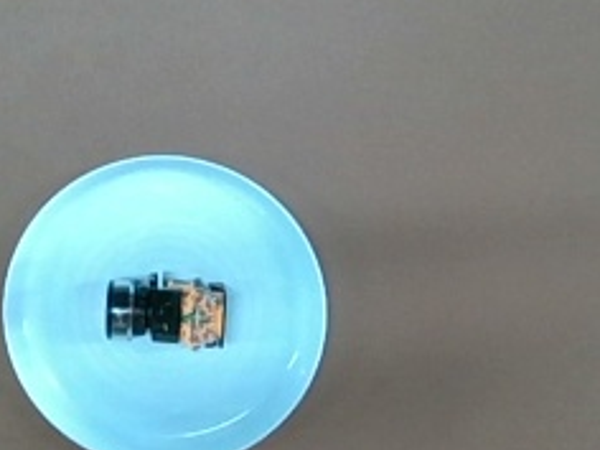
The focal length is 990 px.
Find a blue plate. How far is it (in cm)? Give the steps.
Location: (136, 400)
Edges: (20, 240), (309, 384)
Apparent span = √((309 − 20)² + (384 − 240)²) = 323 px
Real span ≈ 18.5 cm
Depth = focal length × real span ÷ apparent span = 990 × 18.5 ÷ 323 = 56.7 cm
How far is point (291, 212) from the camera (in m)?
0.568
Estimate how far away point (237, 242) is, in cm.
56.5
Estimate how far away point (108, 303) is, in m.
0.552
